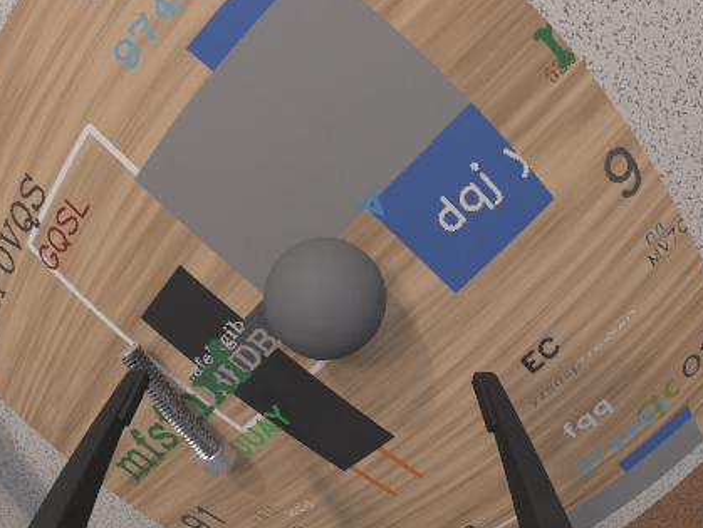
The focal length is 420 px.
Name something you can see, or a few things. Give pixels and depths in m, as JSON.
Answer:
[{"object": "ball", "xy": [324, 299], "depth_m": 0.117}, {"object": "bolt", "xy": [180, 416], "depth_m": 0.166}]

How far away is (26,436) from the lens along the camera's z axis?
0.202 m

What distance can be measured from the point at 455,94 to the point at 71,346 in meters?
0.200

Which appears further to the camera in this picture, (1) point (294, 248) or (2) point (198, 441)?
(2) point (198, 441)

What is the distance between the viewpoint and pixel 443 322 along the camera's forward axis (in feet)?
0.528

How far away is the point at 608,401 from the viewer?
0.174 m

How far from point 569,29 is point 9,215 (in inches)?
9.68

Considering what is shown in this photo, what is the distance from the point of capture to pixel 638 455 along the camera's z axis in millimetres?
188

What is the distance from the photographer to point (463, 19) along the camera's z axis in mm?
123

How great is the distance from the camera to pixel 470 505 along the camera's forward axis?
199 millimetres

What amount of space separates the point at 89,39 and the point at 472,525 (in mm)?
303

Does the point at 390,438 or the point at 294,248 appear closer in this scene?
the point at 294,248

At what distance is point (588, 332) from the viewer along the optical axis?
0.161 m

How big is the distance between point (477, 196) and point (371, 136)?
0.139 ft

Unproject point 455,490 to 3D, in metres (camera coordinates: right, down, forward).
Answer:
(0.055, 0.117, 0.194)

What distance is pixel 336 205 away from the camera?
0.480ft

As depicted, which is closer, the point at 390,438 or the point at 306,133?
the point at 306,133

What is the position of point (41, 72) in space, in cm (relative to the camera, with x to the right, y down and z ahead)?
(-12.7, -7.9, 12.9)
